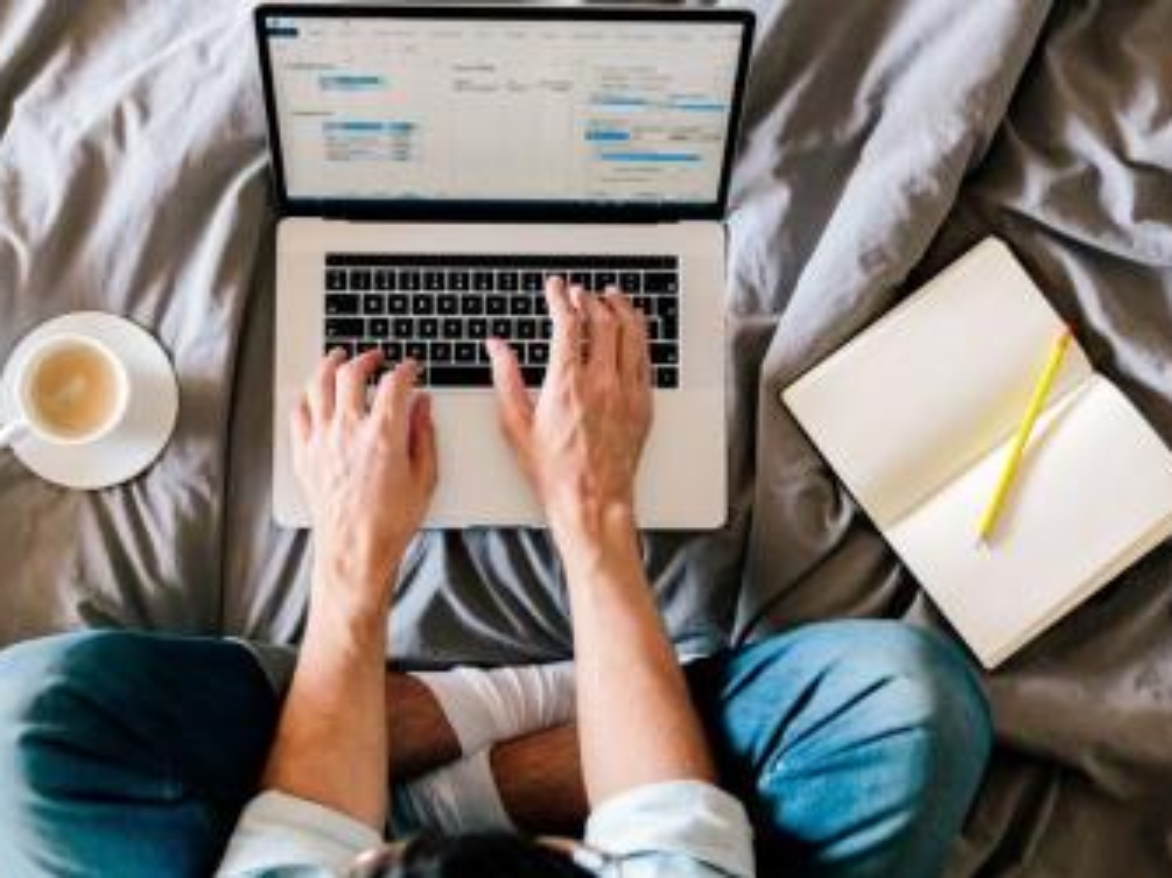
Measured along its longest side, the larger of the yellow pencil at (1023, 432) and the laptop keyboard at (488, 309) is the laptop keyboard.
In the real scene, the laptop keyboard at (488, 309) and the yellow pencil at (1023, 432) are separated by 42cm, point to point.
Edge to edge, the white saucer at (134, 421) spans 14cm.
